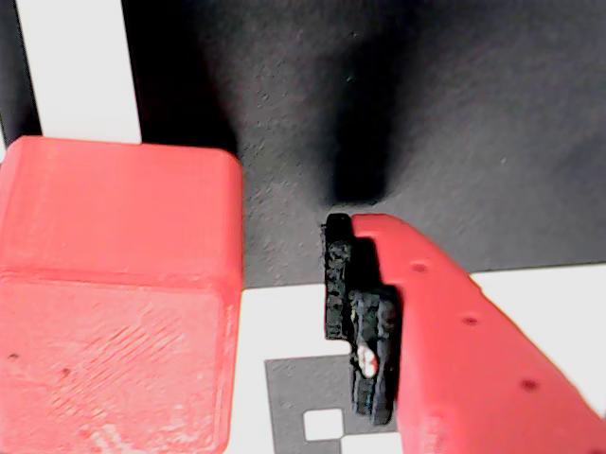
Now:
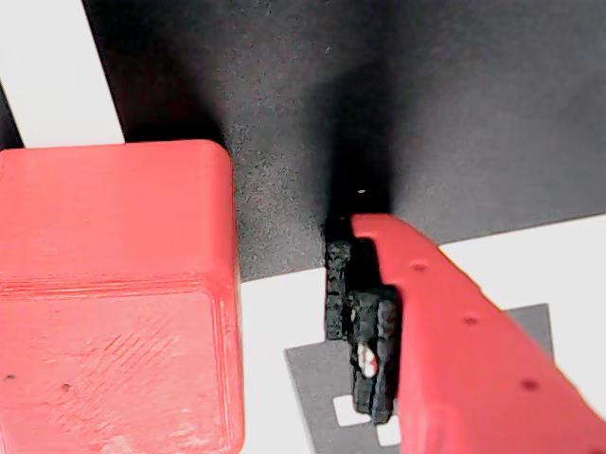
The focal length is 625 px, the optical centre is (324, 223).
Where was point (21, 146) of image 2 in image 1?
[39, 133]
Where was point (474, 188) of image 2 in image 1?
[469, 225]
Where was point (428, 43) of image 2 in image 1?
[444, 85]
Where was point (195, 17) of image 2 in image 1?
[227, 32]
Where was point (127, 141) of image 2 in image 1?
[143, 141]
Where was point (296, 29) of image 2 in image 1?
[322, 56]
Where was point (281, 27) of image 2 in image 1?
[308, 53]
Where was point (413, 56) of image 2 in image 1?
[428, 95]
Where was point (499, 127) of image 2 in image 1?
[500, 171]
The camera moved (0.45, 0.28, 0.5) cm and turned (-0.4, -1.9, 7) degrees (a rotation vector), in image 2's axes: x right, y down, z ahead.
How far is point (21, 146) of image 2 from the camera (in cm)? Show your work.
Match in image 1: (39, 133)
Lens distortion: too large to triangulate
Depth by eye ≈ 11.3 cm
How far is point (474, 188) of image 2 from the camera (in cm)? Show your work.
Match in image 1: (469, 225)
Lens distortion: small
Without the rotation = (469, 225) rotated by (0.4, 1.9, -7) degrees = (490, 202)
Disparity in x = 490 - 474 = 16 px
Pixels from centre = 490 - 324 = 166 px
Depth = (focal length × move right - pixels from centre × move ahead) / disparity = (625 × 0.45 - 166 × 0.5) / 16 = (281.25 - 83) / 16 = 198.25 / 16 = 12.4 cm
